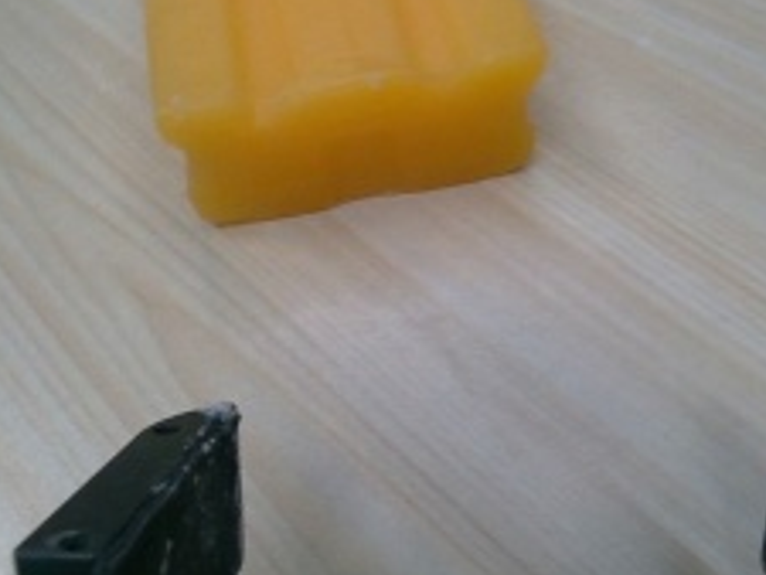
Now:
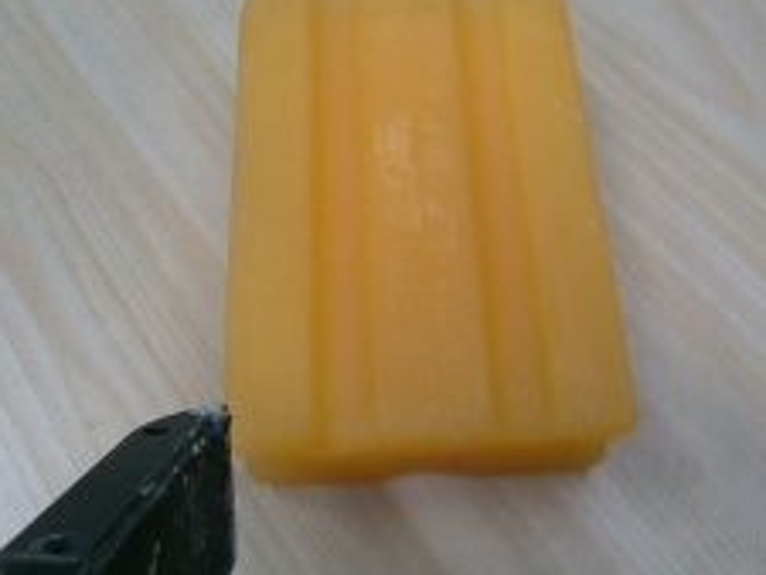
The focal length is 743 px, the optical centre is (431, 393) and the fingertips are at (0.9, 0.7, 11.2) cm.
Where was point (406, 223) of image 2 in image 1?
out of view
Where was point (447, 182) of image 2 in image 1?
out of view
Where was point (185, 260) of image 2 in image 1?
[117, 77]
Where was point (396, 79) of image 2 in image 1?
out of view
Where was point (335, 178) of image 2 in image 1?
out of view
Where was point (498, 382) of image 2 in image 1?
[406, 27]
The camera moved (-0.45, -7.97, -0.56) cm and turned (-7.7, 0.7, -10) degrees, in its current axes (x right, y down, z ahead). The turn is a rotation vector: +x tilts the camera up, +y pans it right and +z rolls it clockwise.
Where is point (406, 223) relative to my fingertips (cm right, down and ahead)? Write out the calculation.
Match in image 1: out of view, so can't triangulate
Depth by eye ≈ 14.0 cm
Right of the camera = (x − centre x) × depth / focal length = (406 − 431) × 14.0 / 743 = -0.5 cm
Down from the camera = (y − centre y) × depth / focal length = (223 − 393) × 14.0 / 743 = -3.2 cm
Offset = (right, down, depth) − fingertips = (-0.5, -3.2, 14.0) − (0.9, 0.7, 11.2) = (-1.4, -3.9, 2.8) cm
Between the fingers? no
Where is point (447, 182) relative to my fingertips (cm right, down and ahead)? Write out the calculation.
Match in image 1: out of view, so can't triangulate
Depth by eye ≈ 14.3 cm
Right of the camera = (x − centre x) × depth / focal length = (447 − 431) × 14.3 / 743 = 0.3 cm
Down from the camera = (y − centre y) × depth / focal length = (182 − 393) × 14.3 / 743 = -4.1 cm
Offset = (right, down, depth) − fingertips = (0.3, -4.1, 14.3) − (0.9, 0.7, 11.2) = (-0.6, -4.8, 3.1) cm
Between the fingers? no
